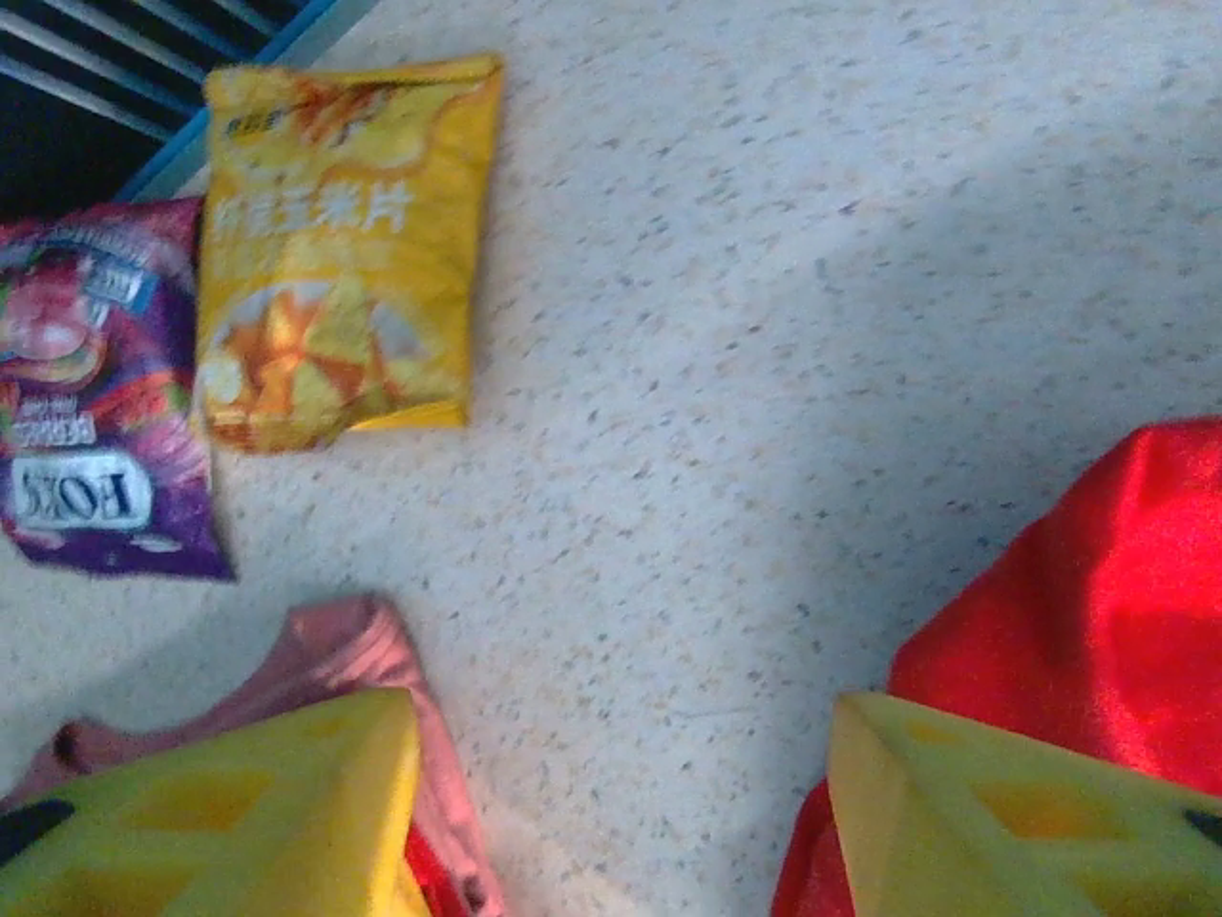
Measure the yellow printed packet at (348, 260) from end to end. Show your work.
Physical size ≈ 12.3 cm
Opposite edges: (344, 429), (353, 74)
Size in the image = sqrt((353 - 344)^2 + (429 - 74)^2) = 355 px
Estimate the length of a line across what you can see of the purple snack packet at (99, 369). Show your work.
Physical size ≈ 15.8 cm
Opposite edges: (86, 210), (118, 574)
Size in the image = sqrt((118 - 86)^2 + (574 - 210)^2) = 365 px
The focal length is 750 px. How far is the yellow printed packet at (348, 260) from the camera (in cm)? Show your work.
Depth = focal length * physical size / size in the image = 750 * 12.3 / 355 = 26.0 cm
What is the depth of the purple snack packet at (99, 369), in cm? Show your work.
Depth = focal length * physical size / size in the image = 750 * 15.8 / 365 = 32.5 cm
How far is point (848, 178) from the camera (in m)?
0.218
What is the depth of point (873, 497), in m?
0.218
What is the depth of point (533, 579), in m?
0.261
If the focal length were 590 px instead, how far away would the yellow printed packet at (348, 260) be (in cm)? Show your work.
Depth = focal length * physical size / size in the image = 590 * 12.3 / 355 = 20.4 cm
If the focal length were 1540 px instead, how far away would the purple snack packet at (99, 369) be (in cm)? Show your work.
Depth = focal length * physical size / size in the image = 1540 * 15.8 / 365 = 66.7 cm
